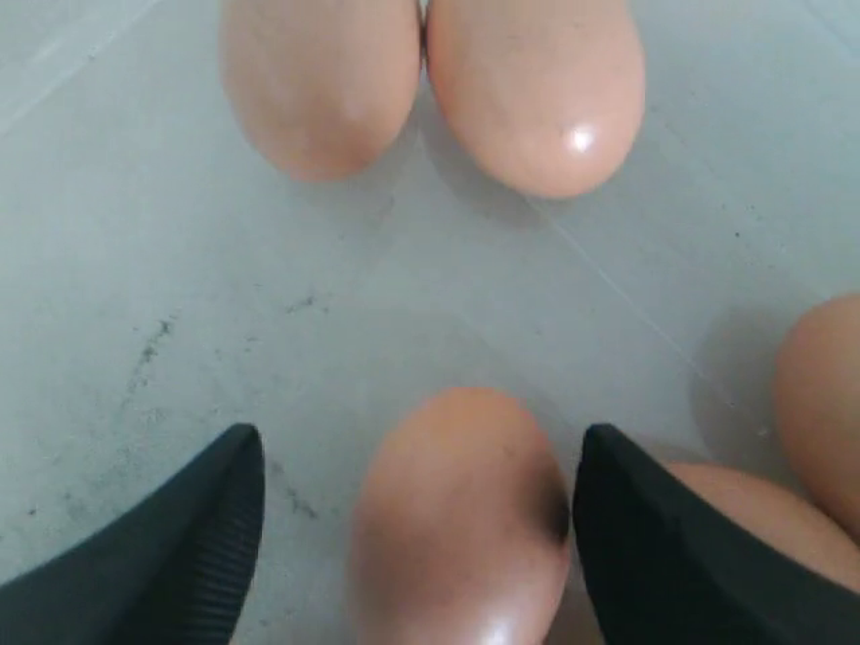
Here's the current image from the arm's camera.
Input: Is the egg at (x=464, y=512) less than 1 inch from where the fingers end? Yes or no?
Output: yes
